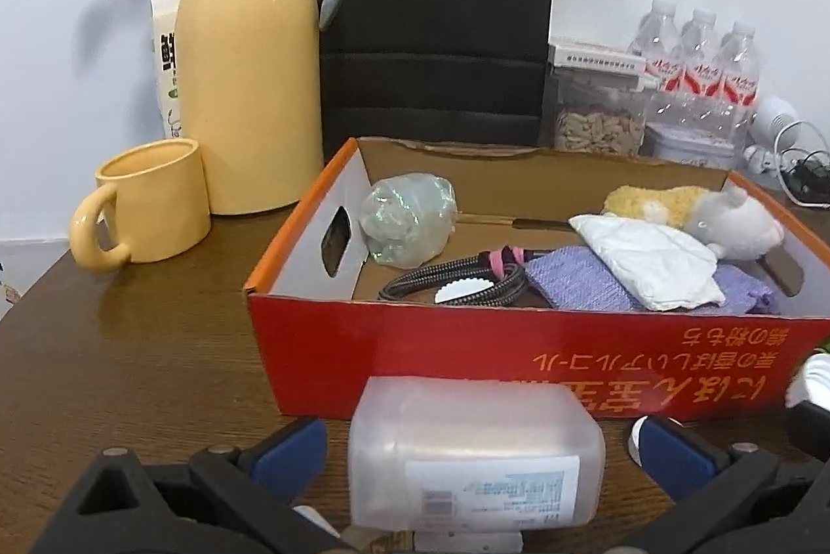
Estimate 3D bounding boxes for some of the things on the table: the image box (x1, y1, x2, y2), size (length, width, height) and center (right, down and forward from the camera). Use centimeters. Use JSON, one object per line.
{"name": "translucent plastic container", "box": [348, 377, 604, 532], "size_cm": [8.0, 5.6, 5.7], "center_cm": [2.0, 6.9, 16.7]}

